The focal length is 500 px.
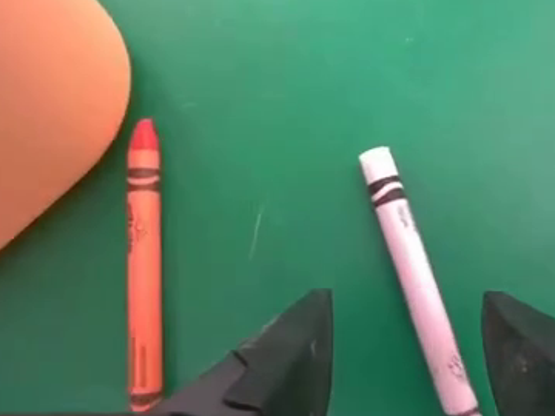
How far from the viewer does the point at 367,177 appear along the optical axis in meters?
0.13

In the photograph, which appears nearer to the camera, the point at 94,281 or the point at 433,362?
the point at 433,362

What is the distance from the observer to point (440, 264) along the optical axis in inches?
4.97

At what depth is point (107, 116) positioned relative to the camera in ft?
0.46

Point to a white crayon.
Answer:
(423,301)

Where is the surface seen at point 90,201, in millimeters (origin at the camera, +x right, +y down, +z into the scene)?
(-53, -2, 156)

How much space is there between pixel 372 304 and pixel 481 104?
0.06 meters

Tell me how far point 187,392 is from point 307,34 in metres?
0.11

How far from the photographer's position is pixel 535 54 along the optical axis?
0.12 metres

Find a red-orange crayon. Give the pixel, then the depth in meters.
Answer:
(142,258), 0.143 meters

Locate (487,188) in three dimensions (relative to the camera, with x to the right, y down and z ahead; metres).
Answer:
(0.055, -0.005, 0.124)

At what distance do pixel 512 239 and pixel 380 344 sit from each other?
0.145 ft

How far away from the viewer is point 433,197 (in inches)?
5.04

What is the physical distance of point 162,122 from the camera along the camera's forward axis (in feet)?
0.50

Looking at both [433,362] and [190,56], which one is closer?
[433,362]

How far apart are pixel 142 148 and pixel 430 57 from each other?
8.3 centimetres

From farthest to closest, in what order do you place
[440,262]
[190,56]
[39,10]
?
[190,56] → [440,262] → [39,10]

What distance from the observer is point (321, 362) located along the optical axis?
3.36 inches

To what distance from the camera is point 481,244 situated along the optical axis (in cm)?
12.4
